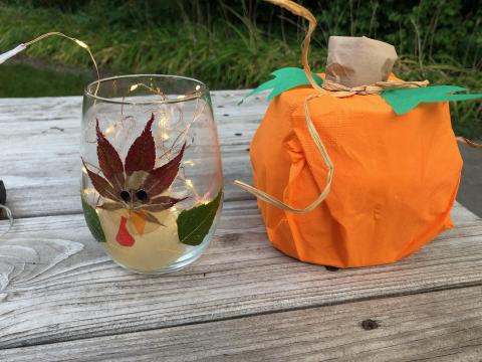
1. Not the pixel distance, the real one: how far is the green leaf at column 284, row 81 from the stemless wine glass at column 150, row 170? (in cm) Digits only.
13.0
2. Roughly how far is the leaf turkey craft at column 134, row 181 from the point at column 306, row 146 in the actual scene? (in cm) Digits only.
11.4
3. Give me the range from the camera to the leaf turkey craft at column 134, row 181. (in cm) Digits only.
45.1
